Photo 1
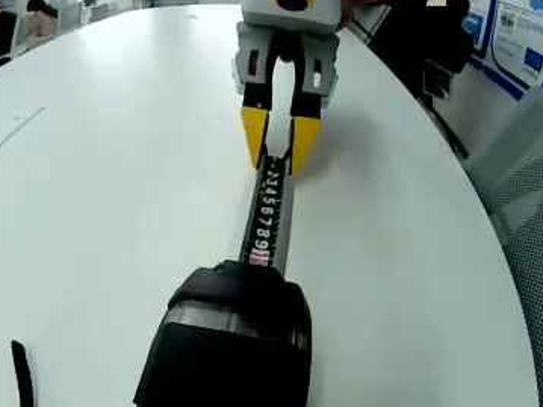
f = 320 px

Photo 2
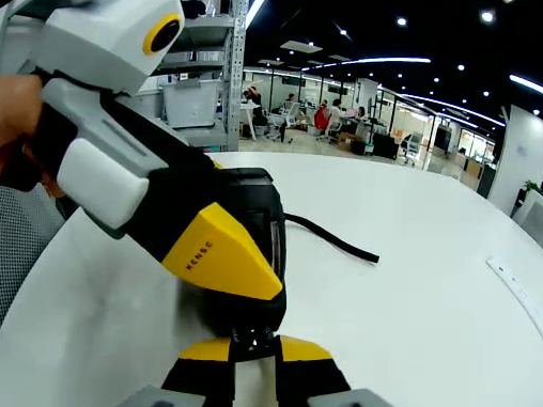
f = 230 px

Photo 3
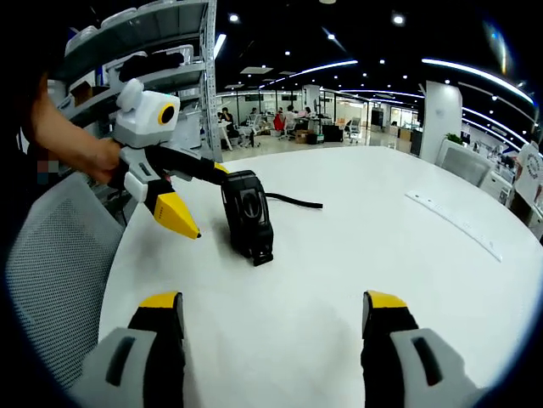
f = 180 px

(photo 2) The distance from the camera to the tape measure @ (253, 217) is 107 mm.
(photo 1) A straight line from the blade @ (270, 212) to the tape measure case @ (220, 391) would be 163 mm long.
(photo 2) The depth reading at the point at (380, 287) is 168 mm.
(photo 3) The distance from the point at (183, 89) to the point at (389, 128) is 6519 mm.
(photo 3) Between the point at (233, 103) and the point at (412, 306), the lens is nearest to the point at (412, 306).
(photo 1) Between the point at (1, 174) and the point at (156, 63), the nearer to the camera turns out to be the point at (1, 174).
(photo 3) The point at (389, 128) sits 4991 mm from the camera.
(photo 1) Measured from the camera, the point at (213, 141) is 304 mm away.
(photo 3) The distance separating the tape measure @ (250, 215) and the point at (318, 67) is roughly 5881 mm.
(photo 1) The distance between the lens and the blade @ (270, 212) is 222 mm.
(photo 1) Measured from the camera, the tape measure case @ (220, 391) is 64 mm away.
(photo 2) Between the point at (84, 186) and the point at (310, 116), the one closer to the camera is the point at (84, 186).
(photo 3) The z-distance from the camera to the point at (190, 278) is 176 mm.
